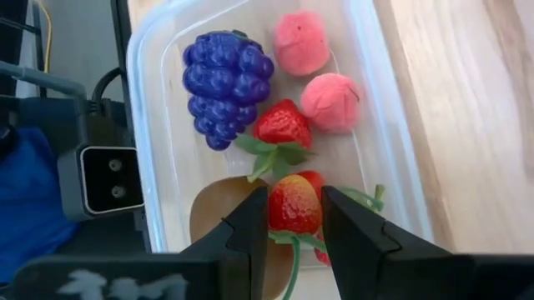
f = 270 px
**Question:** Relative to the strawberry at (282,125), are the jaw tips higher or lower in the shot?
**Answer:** Lower.

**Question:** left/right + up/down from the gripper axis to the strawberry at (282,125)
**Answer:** Left by 0.4 cm, up by 2.0 cm.

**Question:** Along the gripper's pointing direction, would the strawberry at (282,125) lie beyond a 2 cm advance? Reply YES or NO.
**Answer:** YES.

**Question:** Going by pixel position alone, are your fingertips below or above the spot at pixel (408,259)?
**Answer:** Above.

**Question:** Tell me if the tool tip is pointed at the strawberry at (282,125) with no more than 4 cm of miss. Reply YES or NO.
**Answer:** YES.

